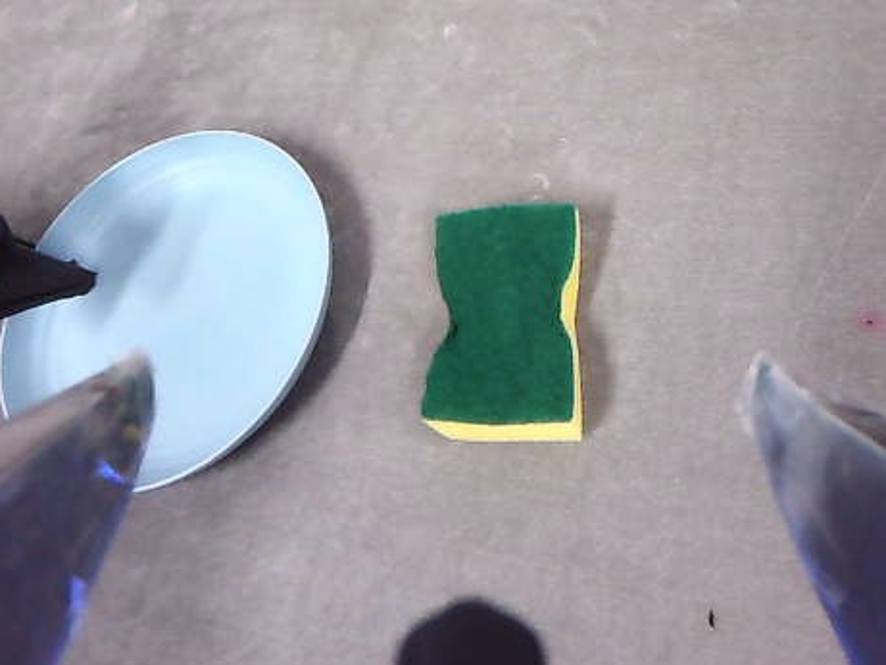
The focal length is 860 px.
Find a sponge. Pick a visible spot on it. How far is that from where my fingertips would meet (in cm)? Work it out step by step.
Where the fingertips would meet: at (456, 379), depth ≈ 13.4 cm
Sponge: at (504, 383), depth ≈ 35.7 cm
Forward = object depth - fingertip depth = 35.7 - 13.4 = 22.3 cm
Right of the fingertips ≈ 2.0 cm
Down from the fingertips ≈ 4.5 cm
Distance = √(forward² + right² + down²) = √(22.3² + 2.0² + 4.5²) = 22.8 cm
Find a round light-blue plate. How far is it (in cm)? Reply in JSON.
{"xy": [200, 233], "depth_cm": 48.7}
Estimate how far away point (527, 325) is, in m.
0.368
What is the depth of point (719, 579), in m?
0.330
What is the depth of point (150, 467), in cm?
42.2
